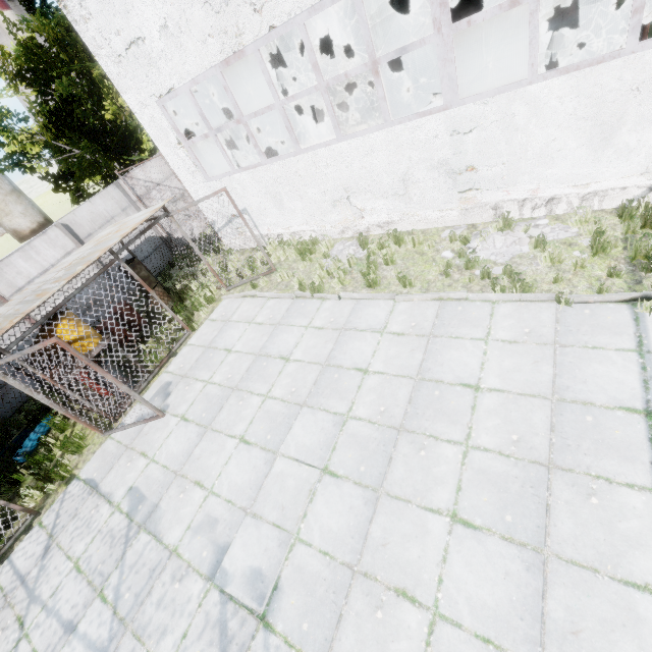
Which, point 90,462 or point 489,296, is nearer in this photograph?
point 489,296

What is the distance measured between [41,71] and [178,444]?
16.3 metres

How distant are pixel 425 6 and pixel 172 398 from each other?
42.2 ft

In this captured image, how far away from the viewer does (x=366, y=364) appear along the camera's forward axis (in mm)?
6496

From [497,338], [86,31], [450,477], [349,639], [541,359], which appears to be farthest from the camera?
[86,31]

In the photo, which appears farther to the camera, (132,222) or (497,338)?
(132,222)

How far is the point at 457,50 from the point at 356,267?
7.51 metres

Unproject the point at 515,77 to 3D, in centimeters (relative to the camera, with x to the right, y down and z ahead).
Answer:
(567, -741, 973)

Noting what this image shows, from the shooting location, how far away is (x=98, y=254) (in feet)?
25.3

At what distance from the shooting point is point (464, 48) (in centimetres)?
980

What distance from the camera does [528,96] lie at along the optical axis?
19.8ft

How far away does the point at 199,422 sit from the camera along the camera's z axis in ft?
23.7

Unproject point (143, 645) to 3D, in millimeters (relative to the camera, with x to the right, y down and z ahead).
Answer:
(-2570, 4489, 4582)

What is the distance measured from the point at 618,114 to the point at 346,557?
845cm

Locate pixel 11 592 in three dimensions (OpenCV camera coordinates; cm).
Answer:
(-584, 495, 606)

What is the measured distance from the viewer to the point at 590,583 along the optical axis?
335 centimetres

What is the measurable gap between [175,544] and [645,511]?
255 inches

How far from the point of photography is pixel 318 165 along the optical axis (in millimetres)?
8883

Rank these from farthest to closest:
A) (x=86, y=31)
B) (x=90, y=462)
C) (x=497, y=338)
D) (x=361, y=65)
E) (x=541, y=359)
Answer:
(x=86, y=31) → (x=90, y=462) → (x=361, y=65) → (x=497, y=338) → (x=541, y=359)

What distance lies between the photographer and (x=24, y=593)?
234 inches

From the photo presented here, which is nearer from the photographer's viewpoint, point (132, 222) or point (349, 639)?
point (349, 639)

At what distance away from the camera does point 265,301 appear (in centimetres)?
959

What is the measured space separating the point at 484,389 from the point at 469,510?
1.83m
